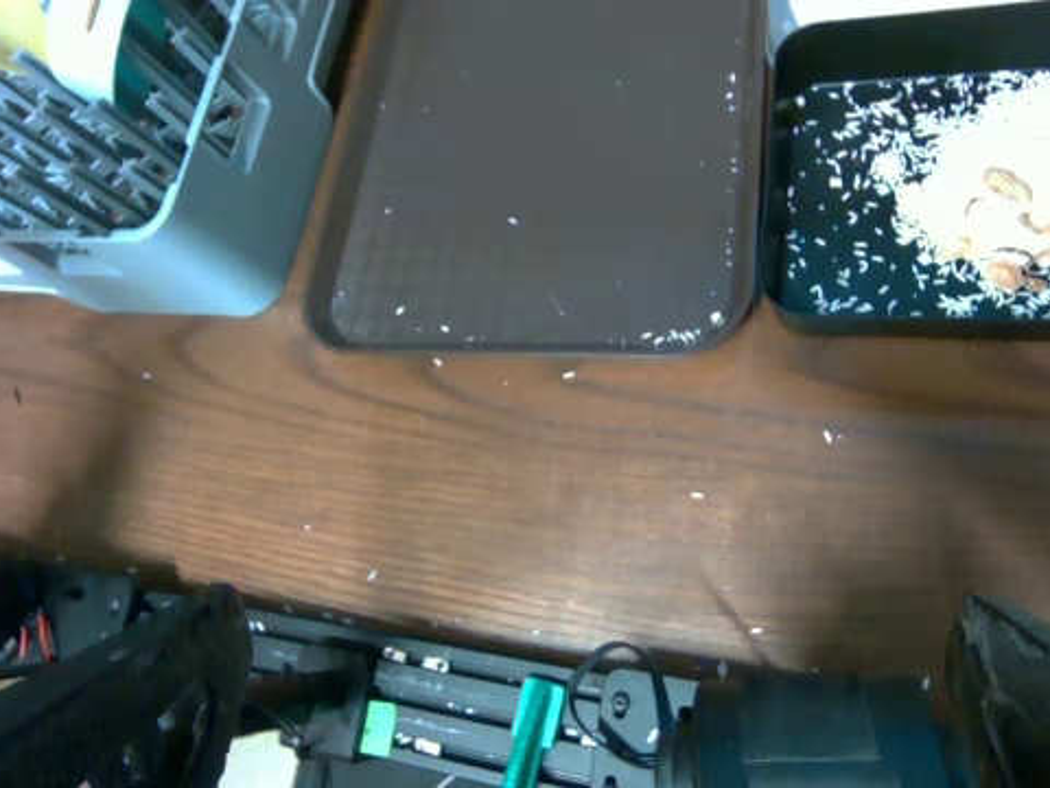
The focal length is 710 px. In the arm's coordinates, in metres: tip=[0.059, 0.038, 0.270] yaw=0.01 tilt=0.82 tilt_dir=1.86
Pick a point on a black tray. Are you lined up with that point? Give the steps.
Black tray: pixel (849, 64)
Spot straight below the gripper: (753, 649)
Gap right in the picture ~ 0.082 m
Gap up in the picture ~ 0.326 m
Picture right, in the arm's axes = (cos(yaw), sin(yaw)) = (cos(0.01), sin(0.01)) = (1.000, 0.010)
Picture up, in the arm's axes = (-sin(yaw), cos(yaw)) = (-0.010, 1.000)
Move = gap right * picture right + gap up * picture up = 0.082 * (1.000, 0.010) + 0.326 * (-0.010, 1.000) = (0.079, 0.327) m
Target = tip + move = (0.059, 0.038) + (0.079, 0.327) = (0.138, 0.365) m
Distance to move = sqrt(0.079**2 + 0.327**2) = 0.336 m
Lined up (within 0.02 m)? 0.336 >= 0.02, so no
